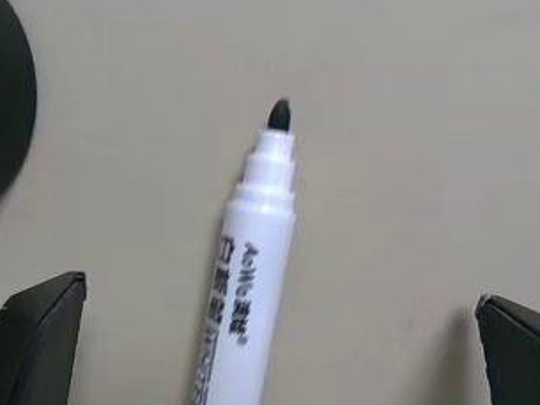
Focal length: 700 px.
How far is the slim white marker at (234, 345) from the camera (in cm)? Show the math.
Physical span ≈ 1.4 cm
Edge pixels: (199, 339), (267, 352)
Apparent span = √((267 − 199)² + (352 − 339)²) = 69 px
Depth = focal length × physical span ÷ apparent span = 700 × 1.4 ÷ 69 = 14.2 cm
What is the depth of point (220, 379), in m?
0.142
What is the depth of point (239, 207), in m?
0.137
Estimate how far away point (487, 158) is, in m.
0.128
